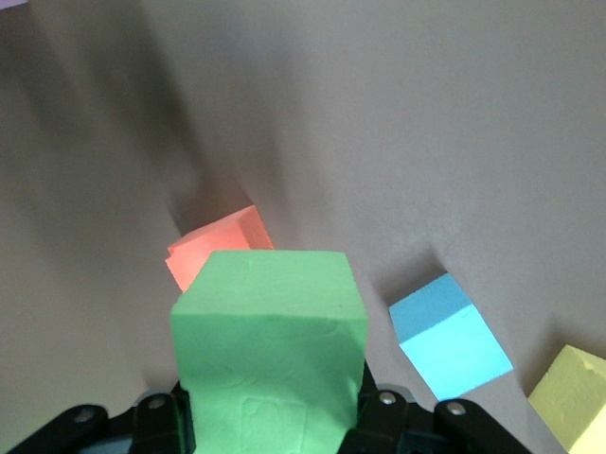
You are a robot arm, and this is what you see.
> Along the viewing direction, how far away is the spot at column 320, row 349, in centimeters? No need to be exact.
roughly 11 centimeters
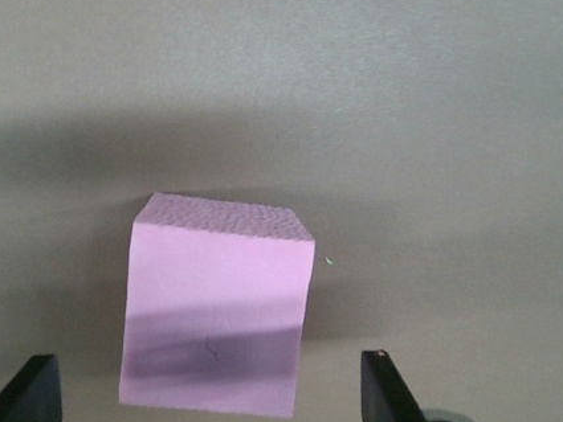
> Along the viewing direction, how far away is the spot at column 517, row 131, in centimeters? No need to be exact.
roughly 23 centimeters
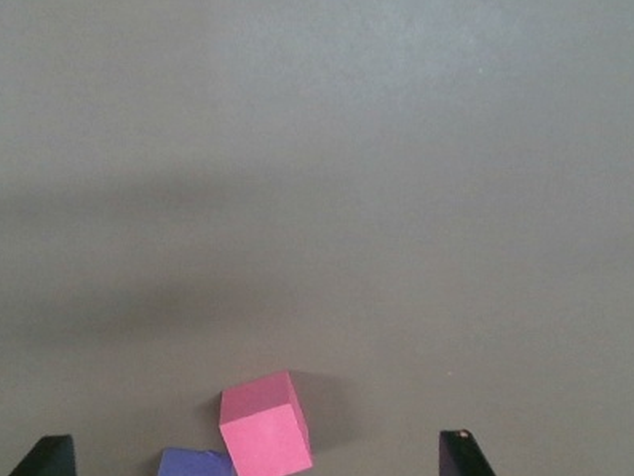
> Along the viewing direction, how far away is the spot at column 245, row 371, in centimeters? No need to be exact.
roughly 54 centimeters
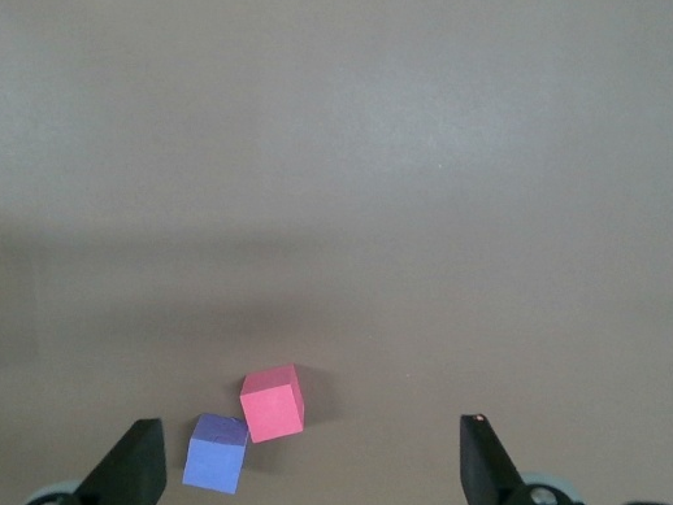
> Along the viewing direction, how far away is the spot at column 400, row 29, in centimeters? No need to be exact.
roughly 56 centimeters
